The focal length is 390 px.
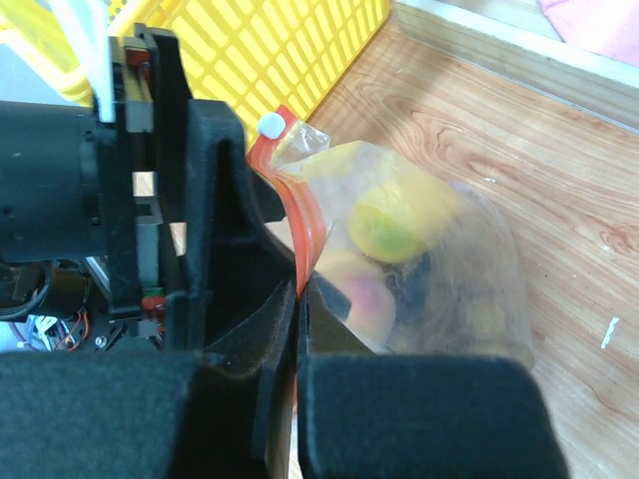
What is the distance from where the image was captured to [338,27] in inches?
15.43

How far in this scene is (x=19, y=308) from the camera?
0.422 metres

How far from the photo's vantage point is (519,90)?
0.374m

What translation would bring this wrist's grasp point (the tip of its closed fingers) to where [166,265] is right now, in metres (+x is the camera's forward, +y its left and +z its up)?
(-0.025, 0.042, 0.010)

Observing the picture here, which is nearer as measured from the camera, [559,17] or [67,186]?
[67,186]

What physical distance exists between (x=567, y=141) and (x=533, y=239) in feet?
0.314

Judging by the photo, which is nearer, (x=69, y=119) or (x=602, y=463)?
(x=69, y=119)

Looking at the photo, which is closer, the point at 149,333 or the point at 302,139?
the point at 149,333

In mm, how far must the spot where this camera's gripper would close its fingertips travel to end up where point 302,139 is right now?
115

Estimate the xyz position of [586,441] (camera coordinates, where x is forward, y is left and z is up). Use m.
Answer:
(0.282, -0.198, -0.150)

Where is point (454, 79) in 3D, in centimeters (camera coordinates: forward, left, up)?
(40.4, -14.5, 16.5)

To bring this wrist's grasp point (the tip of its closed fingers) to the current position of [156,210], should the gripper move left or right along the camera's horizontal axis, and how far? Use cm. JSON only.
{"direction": "left", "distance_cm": 5.2}

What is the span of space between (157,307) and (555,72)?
363mm

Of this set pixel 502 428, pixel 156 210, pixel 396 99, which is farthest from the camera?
pixel 396 99

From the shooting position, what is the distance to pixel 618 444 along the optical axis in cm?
27.5

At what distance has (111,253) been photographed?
5.08 inches

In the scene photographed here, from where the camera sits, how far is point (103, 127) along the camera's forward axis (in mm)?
111

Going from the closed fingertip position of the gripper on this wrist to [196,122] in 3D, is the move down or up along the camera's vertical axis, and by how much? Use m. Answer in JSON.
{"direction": "up", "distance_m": 0.048}

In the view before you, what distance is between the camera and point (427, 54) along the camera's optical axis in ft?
1.392

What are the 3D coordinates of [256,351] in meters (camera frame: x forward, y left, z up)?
(0.079, 0.012, -0.023)

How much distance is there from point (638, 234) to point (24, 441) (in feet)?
1.286

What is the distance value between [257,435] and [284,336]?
0.032 m

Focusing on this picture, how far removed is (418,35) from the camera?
1.385ft

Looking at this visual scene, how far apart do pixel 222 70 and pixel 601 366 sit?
377 mm

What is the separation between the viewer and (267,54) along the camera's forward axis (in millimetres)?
344

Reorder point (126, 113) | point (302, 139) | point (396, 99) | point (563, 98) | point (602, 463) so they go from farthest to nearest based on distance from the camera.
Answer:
point (396, 99), point (563, 98), point (602, 463), point (302, 139), point (126, 113)

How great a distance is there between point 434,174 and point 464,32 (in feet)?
0.446
